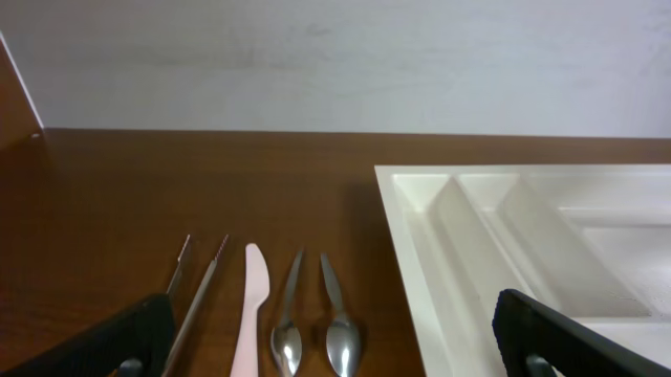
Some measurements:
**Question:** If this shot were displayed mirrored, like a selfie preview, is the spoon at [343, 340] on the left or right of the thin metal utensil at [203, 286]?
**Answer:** left

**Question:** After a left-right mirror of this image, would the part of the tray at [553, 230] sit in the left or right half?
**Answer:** left

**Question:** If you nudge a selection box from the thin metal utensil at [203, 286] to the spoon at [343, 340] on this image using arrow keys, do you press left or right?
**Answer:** right

